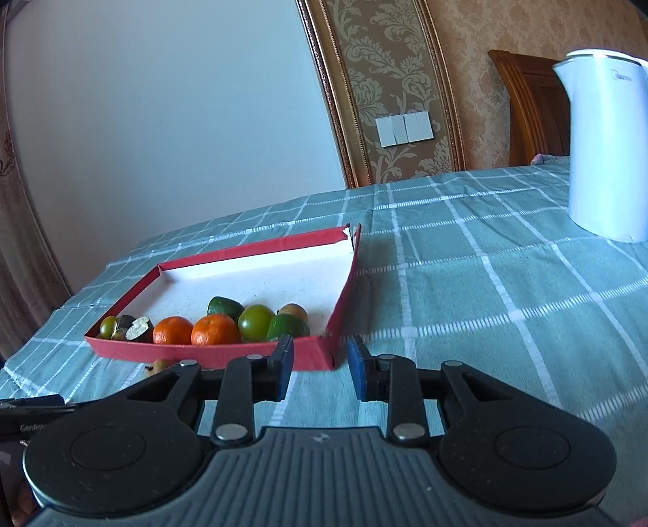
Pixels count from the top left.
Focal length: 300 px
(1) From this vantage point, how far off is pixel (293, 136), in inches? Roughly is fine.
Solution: 34
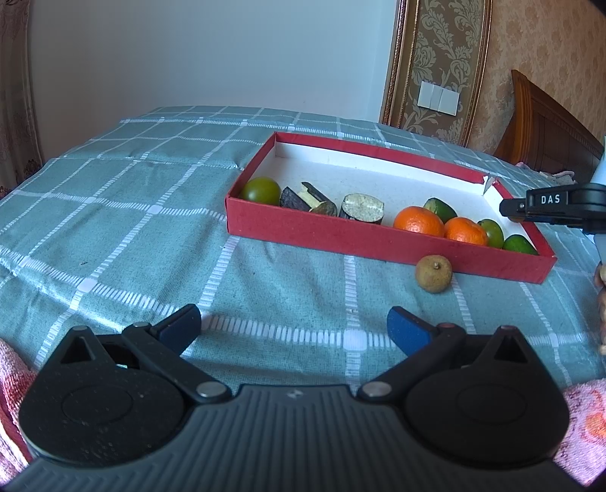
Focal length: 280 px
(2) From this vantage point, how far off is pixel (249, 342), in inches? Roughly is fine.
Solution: 6
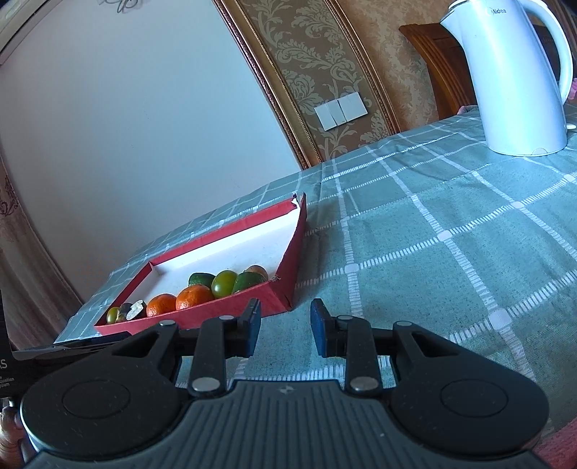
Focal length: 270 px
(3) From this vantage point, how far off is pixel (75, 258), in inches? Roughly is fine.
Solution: 39
